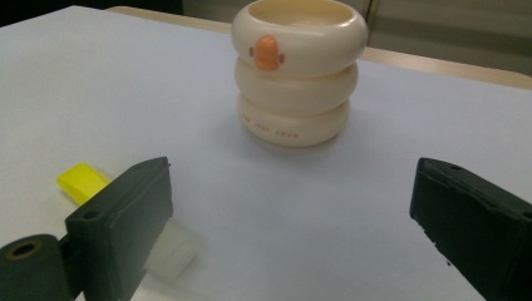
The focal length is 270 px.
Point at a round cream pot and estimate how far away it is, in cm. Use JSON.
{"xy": [300, 38], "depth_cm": 17.5}
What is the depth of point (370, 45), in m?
1.401
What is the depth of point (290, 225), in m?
0.179
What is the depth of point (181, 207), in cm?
19.0
